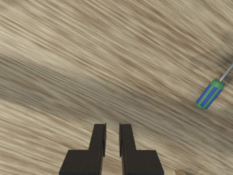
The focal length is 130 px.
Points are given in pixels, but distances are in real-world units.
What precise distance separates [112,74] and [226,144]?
26.6 centimetres

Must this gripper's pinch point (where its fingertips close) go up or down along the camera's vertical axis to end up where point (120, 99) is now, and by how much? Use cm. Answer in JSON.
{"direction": "up", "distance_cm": 2.1}

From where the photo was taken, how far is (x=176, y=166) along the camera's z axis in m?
0.276

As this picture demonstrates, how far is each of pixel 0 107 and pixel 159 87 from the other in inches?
10.52

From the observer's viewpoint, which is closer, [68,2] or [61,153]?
[68,2]

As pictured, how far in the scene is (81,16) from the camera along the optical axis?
0.167m

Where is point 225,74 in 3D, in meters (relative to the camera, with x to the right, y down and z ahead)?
(0.160, -0.018, 0.188)

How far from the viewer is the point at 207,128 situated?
238 millimetres

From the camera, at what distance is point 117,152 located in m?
0.259

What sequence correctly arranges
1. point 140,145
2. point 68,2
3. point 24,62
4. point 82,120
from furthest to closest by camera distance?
1. point 140,145
2. point 82,120
3. point 24,62
4. point 68,2

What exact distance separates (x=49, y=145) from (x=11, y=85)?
0.431ft

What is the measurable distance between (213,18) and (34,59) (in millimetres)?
253

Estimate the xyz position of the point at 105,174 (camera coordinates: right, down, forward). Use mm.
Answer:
(-25, 192, 284)

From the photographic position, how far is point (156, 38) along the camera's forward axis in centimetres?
17.9

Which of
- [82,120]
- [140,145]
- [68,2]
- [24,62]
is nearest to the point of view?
[68,2]

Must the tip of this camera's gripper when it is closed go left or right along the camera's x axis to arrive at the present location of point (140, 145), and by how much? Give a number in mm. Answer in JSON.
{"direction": "right", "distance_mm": 51}

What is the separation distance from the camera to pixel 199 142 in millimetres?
251

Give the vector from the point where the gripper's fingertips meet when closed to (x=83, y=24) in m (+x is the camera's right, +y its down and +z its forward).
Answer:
(-0.041, -0.124, 0.049)

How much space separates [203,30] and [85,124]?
0.233m

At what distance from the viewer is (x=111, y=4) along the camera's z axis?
16.3 centimetres

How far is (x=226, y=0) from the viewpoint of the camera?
0.162m

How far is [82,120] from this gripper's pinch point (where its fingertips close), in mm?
122

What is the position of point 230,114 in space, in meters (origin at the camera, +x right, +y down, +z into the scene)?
(0.200, 0.049, 0.227)

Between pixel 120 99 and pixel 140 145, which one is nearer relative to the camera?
pixel 120 99

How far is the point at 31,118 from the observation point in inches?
8.93

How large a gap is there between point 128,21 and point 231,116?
0.240m
